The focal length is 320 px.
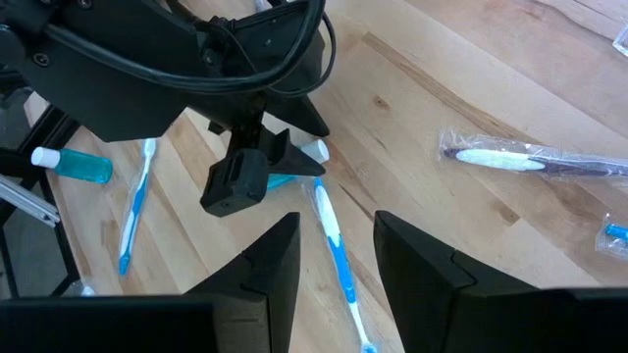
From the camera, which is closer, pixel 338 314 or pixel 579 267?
pixel 579 267

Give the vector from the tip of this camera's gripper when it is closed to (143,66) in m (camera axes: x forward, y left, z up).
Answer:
(0.024, 0.081, 0.064)

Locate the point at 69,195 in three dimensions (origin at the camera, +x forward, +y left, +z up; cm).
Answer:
(49.8, 38.2, -3.3)

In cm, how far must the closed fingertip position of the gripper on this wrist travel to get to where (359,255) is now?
19.0

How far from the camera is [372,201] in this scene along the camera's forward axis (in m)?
0.294

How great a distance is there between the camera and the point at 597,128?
23.3 centimetres

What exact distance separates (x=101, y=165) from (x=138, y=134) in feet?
1.203

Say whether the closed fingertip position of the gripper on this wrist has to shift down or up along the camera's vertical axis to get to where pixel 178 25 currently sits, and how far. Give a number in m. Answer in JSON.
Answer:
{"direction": "up", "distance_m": 0.085}

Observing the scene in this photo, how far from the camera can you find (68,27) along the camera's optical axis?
12.1cm

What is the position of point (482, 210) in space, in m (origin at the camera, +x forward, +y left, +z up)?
(0.254, -0.136, -0.029)

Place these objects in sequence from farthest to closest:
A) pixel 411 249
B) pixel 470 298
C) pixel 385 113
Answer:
1. pixel 385 113
2. pixel 411 249
3. pixel 470 298

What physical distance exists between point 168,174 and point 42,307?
16.13 inches

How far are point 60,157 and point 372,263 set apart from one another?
0.409 m

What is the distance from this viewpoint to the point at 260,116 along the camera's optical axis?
238 millimetres

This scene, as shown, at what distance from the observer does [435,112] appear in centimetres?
28.6

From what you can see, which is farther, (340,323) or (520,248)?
(340,323)

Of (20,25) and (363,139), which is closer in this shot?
(20,25)

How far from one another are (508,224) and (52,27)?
0.294m

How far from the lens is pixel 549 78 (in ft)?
0.828

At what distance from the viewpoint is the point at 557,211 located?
233 millimetres

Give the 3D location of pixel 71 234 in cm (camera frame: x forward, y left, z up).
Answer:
(47.6, 36.2, -9.1)

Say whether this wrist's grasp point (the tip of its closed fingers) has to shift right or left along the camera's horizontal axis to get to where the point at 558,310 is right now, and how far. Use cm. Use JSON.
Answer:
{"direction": "right", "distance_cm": 2.0}

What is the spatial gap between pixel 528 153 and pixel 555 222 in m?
0.054

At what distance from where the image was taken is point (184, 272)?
0.369 meters

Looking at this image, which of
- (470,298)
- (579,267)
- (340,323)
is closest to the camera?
(470,298)

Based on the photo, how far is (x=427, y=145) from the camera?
283mm

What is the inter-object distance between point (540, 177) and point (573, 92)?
0.071 metres
